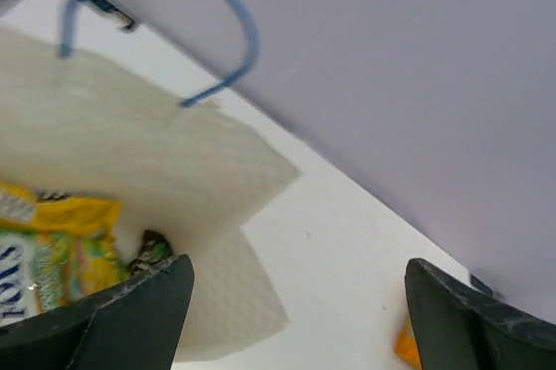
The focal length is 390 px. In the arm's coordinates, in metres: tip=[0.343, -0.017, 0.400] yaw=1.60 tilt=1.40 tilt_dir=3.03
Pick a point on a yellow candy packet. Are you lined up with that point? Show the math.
Yellow candy packet: at (27, 210)
Spot straight below the gripper: (79, 361)
Offset right in the picture ≈ -0.089 m
Offset up in the picture ≈ 0.129 m
Picture right, in the arm's axes = (cos(yaw), sin(yaw)) = (cos(1.60), sin(1.60)) = (-0.029, 1.000)
Picture up, in the arm's axes = (-sin(yaw), cos(yaw)) = (-1.000, -0.029)
Move = offset right × picture right + offset up × picture up = -0.089 × (-0.029, 1.000) + 0.129 × (-1.000, -0.029) = (-0.126, -0.093) m
New position = tip + move = (0.343, -0.017) + (-0.126, -0.093) = (0.217, -0.110) m
Length of the move = √((-0.126)² + (-0.093)²) = 0.157 m
Lined up (within 0.02 m)? 0.157 ≥ 0.02, so no
